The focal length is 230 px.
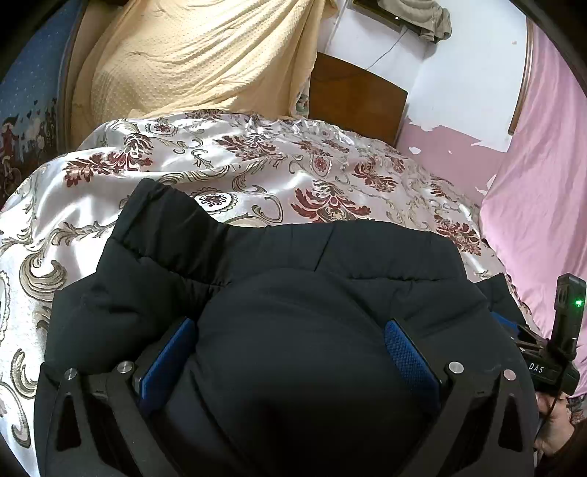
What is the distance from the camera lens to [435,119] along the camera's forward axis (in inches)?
40.47

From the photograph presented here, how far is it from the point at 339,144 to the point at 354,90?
0.558m

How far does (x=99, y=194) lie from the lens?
185 mm

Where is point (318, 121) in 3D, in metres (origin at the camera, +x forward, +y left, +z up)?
(1.097, -0.158, 0.753)

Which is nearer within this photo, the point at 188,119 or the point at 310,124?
the point at 188,119

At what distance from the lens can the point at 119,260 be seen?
0.325 ft

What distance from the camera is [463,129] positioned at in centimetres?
83.4

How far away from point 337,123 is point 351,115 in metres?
0.118

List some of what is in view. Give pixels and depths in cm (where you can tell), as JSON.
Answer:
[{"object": "black padded garment", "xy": [293, 286]}, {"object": "wooden headboard", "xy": [356, 98], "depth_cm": 115.9}, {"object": "patterned satin bedspread", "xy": [256, 161], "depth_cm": 34.7}, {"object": "cream blanket", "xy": [198, 62]}]

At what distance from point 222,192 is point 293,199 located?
11.3 cm

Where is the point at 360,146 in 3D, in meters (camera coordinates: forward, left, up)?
(1.011, -0.354, 0.554)

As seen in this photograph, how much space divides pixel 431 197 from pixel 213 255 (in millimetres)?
796

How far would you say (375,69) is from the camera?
3.490 ft

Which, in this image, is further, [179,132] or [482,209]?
[482,209]

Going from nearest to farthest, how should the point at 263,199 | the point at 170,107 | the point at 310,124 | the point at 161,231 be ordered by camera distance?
1. the point at 161,231
2. the point at 263,199
3. the point at 170,107
4. the point at 310,124

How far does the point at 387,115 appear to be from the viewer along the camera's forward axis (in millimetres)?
1248

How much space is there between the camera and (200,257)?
13.7 cm

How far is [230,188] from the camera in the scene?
0.316m
